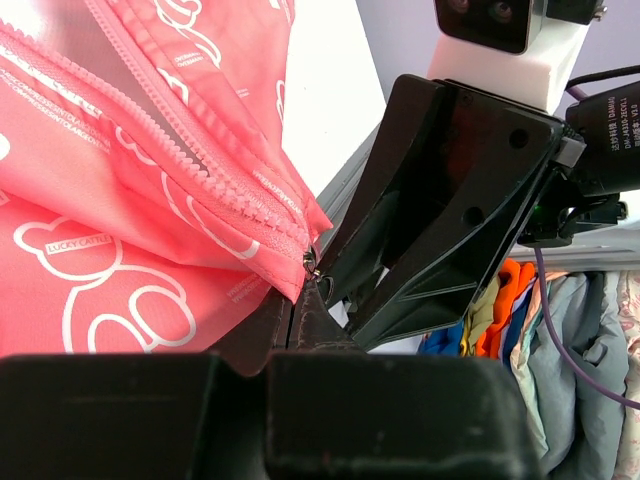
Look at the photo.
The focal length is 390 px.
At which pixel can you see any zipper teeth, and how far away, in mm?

(222,186), 137 mm

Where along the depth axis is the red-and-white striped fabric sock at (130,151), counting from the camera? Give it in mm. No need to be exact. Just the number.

Not in frame.

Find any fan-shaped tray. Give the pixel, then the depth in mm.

Not in the image.

